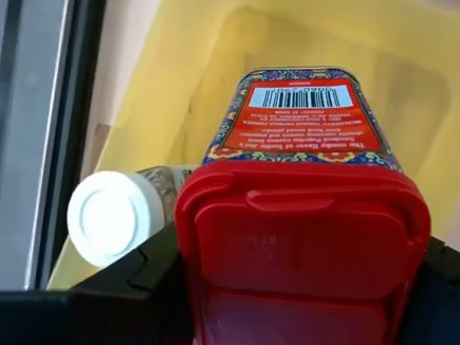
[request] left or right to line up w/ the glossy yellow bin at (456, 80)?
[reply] Right
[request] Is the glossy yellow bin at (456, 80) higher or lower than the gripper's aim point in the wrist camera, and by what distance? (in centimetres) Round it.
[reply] Up: 3 centimetres
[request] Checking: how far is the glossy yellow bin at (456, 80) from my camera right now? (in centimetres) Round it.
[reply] 22 centimetres
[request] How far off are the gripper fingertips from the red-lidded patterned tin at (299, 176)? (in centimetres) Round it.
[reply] 5 centimetres
